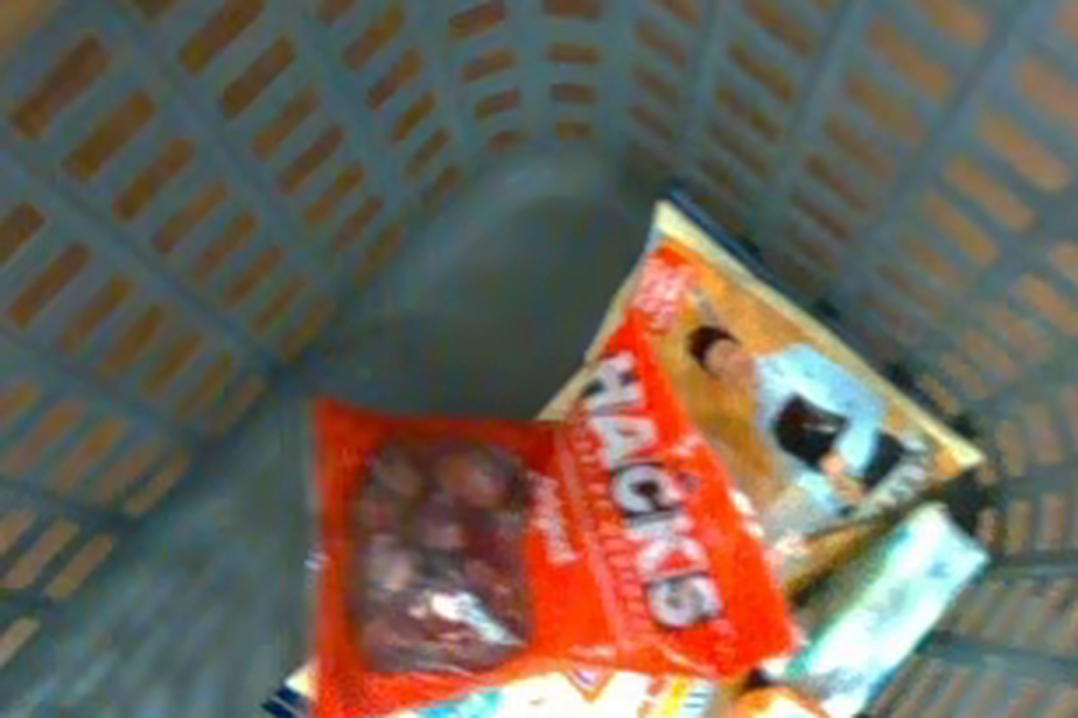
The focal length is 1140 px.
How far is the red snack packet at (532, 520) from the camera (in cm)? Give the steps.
Real size ~ 13.2 cm
Edge pixels: (315, 552), (734, 491)
Size in the image = sqrt((734 - 315)**2 + (552 - 491)**2) = 423 px
Depth = focal length * real size / size in the image = 1140 * 13.2 / 423 = 35.6 cm
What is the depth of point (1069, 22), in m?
0.238
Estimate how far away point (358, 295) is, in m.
0.413
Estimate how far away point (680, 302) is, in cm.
39.0
